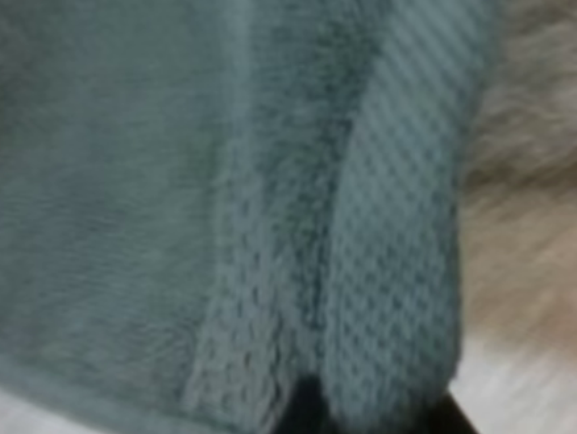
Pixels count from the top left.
Question: Distance of pixel (494, 308) from the lens? In mm, please.
Answer: roughly 175 millimeters

Question: Compute the depth of pixel (522, 94) in camera coordinates. In mm, please.
Answer: roughly 161 millimeters

Question: What distance is pixel (538, 226) from the camera at? In mm, please.
Answer: roughly 165 millimeters

Question: How distant is pixel (539, 326) from pixel (522, 94)? In mm, please.
Answer: roughly 49 millimeters

Question: Along the viewing direction, how far away is pixel (539, 408)? In mm, please.
Answer: roughly 173 millimeters

Question: Looking at this photo, what's the depth of pixel (528, 408)? In mm, please.
Answer: roughly 174 millimeters

